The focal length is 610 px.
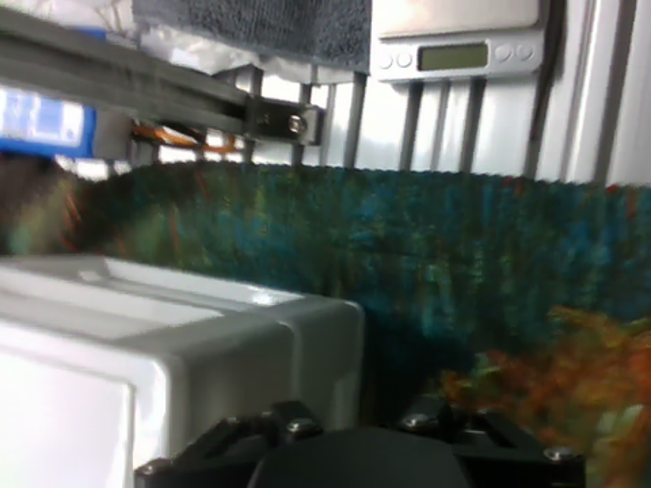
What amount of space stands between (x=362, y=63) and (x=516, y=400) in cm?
23.3

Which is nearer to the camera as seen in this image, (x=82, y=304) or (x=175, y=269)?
(x=82, y=304)

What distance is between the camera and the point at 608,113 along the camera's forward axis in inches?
13.55

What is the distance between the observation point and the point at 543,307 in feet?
1.17

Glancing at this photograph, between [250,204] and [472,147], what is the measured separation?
16.3 centimetres

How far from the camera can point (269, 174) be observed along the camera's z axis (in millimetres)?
437

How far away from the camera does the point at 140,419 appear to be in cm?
23.7

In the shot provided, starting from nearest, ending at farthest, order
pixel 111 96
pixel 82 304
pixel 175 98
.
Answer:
pixel 111 96
pixel 175 98
pixel 82 304

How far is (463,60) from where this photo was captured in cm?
36.2

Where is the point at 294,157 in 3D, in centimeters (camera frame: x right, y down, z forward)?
(-2.1, -6.0, 42.9)

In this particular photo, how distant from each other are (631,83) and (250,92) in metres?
0.25

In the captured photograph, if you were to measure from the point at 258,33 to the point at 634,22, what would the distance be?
0.768 feet

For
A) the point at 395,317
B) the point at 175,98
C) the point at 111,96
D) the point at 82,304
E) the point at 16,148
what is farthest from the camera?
the point at 16,148

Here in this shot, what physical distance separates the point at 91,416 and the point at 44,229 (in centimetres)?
30.3

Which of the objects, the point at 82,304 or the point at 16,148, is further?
the point at 16,148

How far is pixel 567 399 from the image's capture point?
1.156 feet

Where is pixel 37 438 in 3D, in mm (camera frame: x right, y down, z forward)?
(-116, 78, 258)

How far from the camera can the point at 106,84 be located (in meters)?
0.30

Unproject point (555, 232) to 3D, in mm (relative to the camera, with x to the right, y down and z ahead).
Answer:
(136, -7, 354)

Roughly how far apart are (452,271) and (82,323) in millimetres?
211

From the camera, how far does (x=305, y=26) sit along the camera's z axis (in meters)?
0.41

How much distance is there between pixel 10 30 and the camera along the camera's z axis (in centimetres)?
25.7

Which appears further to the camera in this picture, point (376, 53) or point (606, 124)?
point (376, 53)
